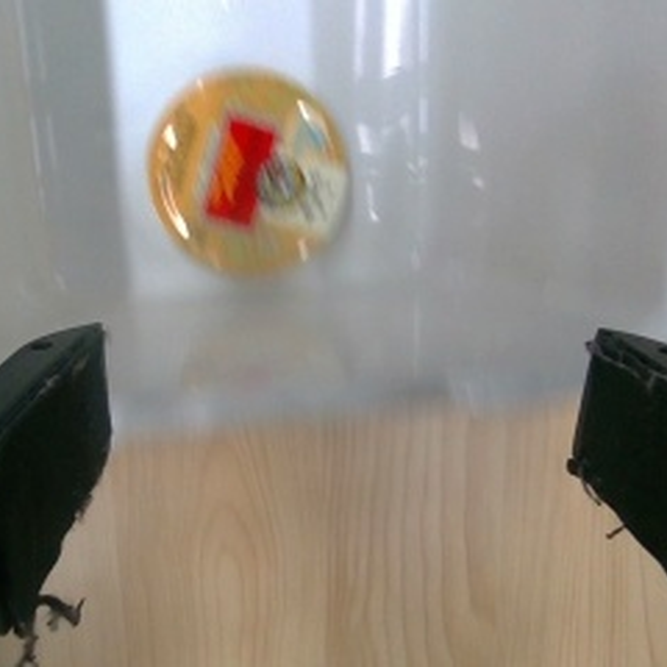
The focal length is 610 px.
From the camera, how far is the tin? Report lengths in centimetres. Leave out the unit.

22.7

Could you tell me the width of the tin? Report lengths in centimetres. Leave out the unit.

7.5

